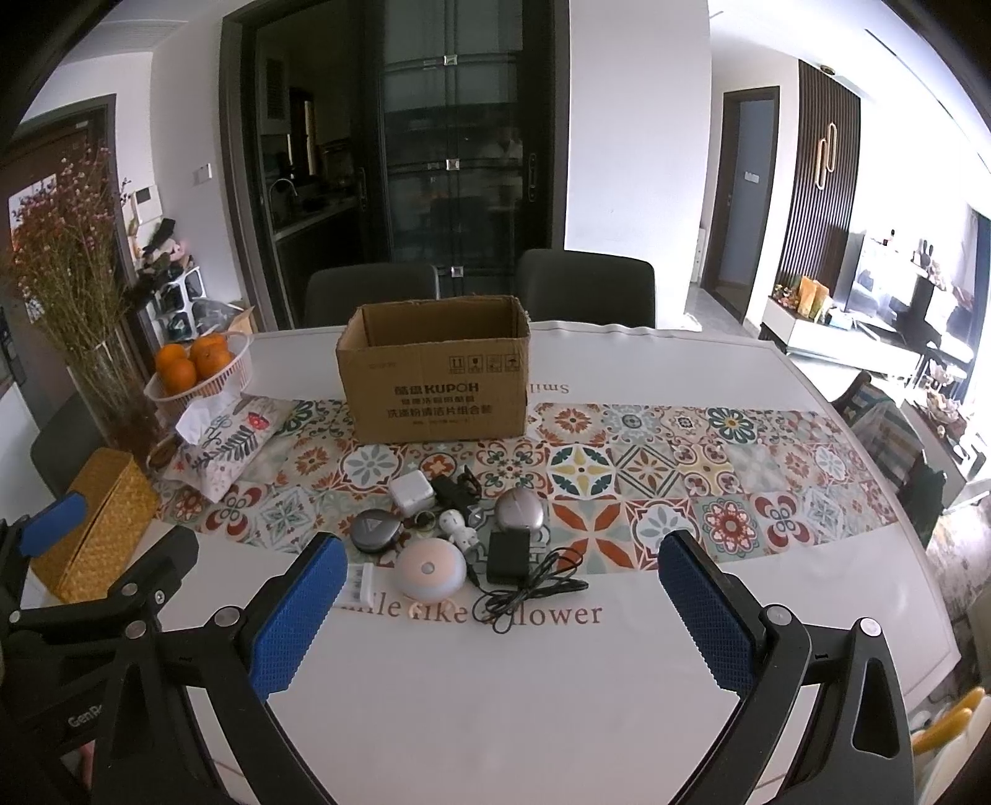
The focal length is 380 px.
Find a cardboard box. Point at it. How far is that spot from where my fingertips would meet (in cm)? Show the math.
Where the fingertips would meet: at (504, 531), depth: about 12.9 cm
Cardboard box: at (441, 370), depth: about 44.7 cm
Ahead = object depth - fingertip depth = 44.7 - 12.9 = 31.8 cm
Right of the fingertips: about -7.1 cm
Down from the fingertips: about -10.3 cm
Total distance = sqrt(ahead^2 + right^2 + down^2) = sqrt(31.8^2 + (-7.1)^2 + (-10.3)^2) = 34.2 cm
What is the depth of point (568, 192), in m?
1.30
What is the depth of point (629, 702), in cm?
25.9
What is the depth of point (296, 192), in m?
2.40
